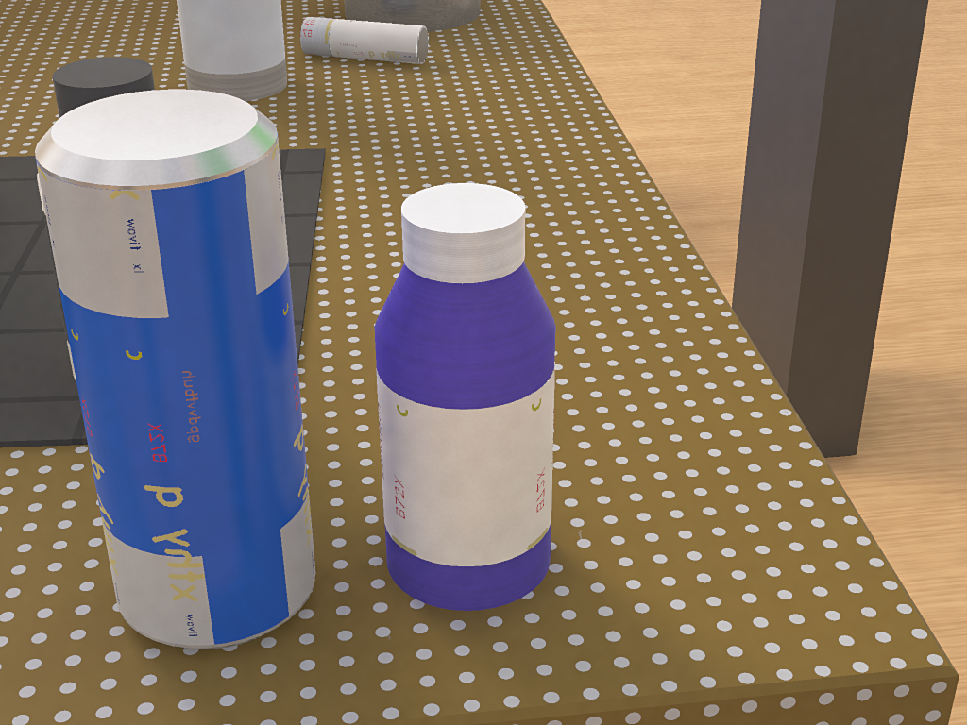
width across the can = 0.051 m
line length the battery at (x=364, y=40) to the can at (x=184, y=358) = 0.489 m
the bottle at (x=466, y=403)_width = 0.044 m
the battery - width = 0.021 m
bigger (the battery or the can) = the can
shallower of the can and the battery = the can
